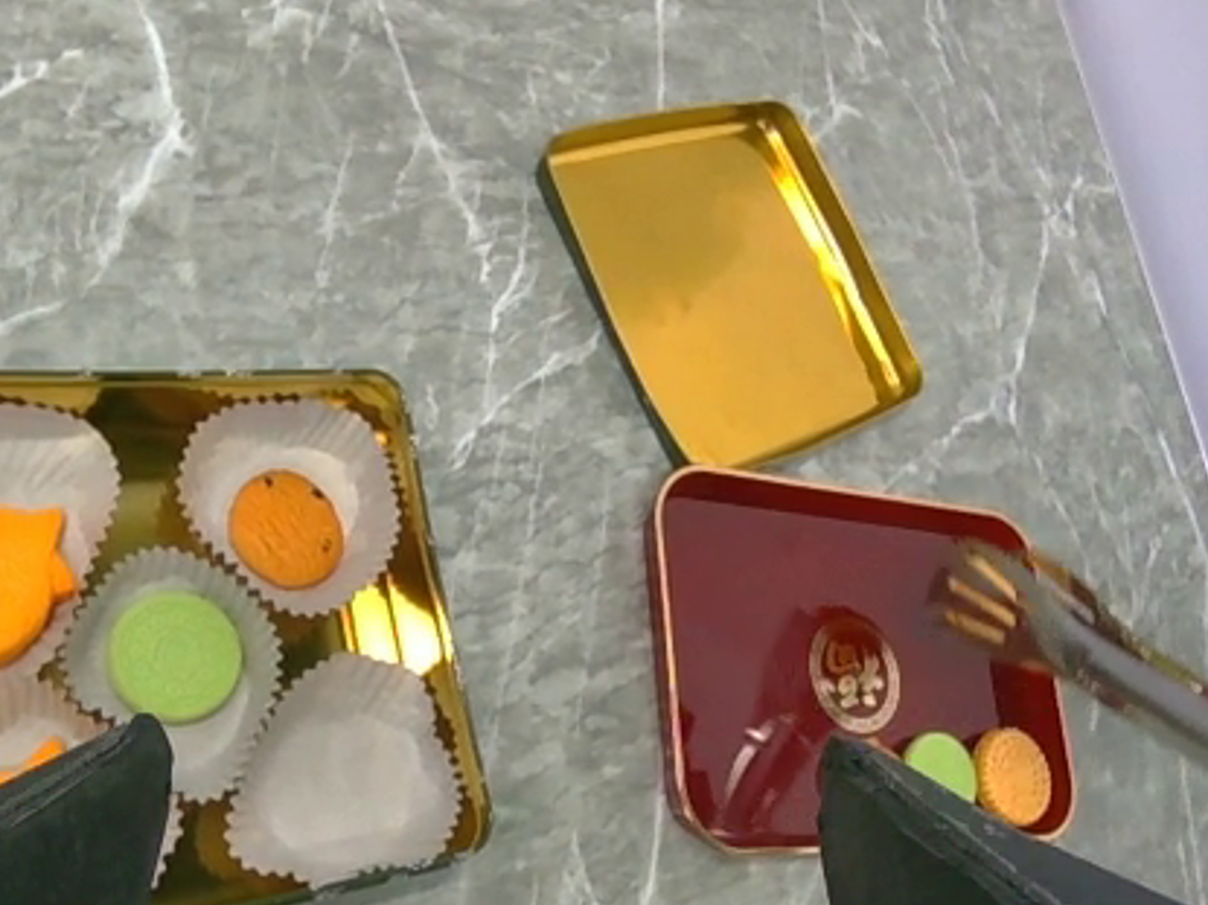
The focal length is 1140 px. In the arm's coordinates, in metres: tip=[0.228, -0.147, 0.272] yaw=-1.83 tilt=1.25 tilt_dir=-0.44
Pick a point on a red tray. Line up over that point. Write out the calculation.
Red tray: at (801, 635)
Going straight down, the gripper lands at: (127, 896)
Error right in the picture ≈ 0.279 m
Error up in the picture ≈ 0.132 m
Picture right, in the arm's axes = (cos(yaw), sin(yaw)) = (cos(-1.83), sin(-1.83)) = (-0.256, -0.967)
Picture up, in the arm's axes = (-sin(yaw), cos(yaw)) = (0.967, -0.256)
Move = error right * picture right + error up * picture up = 0.279 * (-0.256, -0.967) + 0.132 * (0.967, -0.256) = (0.056, -0.304) m
New position = tip + move = (0.228, -0.147) + (0.056, -0.304) = (0.284, -0.451) m
Distance to move = sqrt(0.056^2 + (-0.304)^2) = 0.309 m
Lined up before moving (within 0.02 m)? 0.309 >= 0.02, so no
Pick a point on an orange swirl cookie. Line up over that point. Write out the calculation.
Orange swirl cookie: at (283, 525)
Going straight down, the gripper lands at: (127, 896)
Error right in the picture ≈ 0.034 m
Error up in the picture ≈ 0.129 m
Picture right, in the arm's axes = (cos(yaw), sin(yaw)) = (cos(-1.83), sin(-1.83)) = (-0.256, -0.967)
Picture up, in the arm's axes = (-sin(yaw), cos(yaw)) = (0.967, -0.256)
Move = error right * picture right + error up * picture up = 0.034 * (-0.256, -0.967) + 0.129 * (0.967, -0.256) = (0.116, -0.066) m
New position = tip + move = (0.228, -0.147) + (0.116, -0.066) = (0.344, -0.213) m
Distance to move = sqrt(0.116^2 + (-0.066)^2) = 0.133 m
Lined up before moving (within 0.02 m)? 0.133 >= 0.02, so no
